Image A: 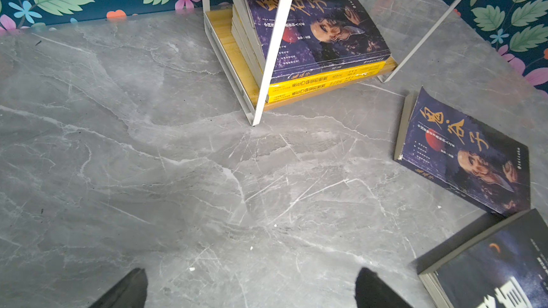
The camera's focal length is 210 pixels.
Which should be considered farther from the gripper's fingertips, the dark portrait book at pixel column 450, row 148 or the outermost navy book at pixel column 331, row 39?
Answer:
The dark portrait book
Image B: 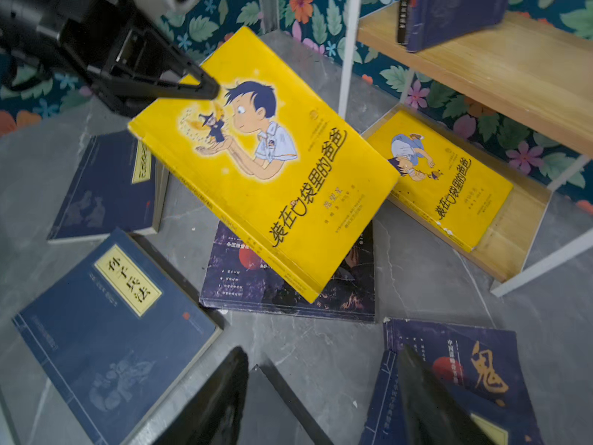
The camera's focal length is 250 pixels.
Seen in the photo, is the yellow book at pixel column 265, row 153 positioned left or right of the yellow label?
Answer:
Right
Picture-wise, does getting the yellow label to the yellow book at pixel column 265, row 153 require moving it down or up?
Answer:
Up
